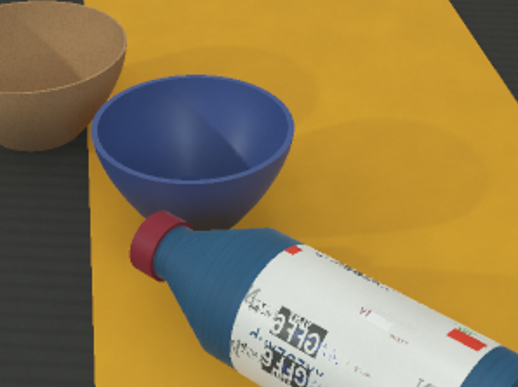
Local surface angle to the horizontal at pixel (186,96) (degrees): 73
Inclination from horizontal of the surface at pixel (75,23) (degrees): 74
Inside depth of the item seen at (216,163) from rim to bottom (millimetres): 49
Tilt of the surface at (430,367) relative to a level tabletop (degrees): 23
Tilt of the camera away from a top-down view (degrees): 54
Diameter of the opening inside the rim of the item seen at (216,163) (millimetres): 96
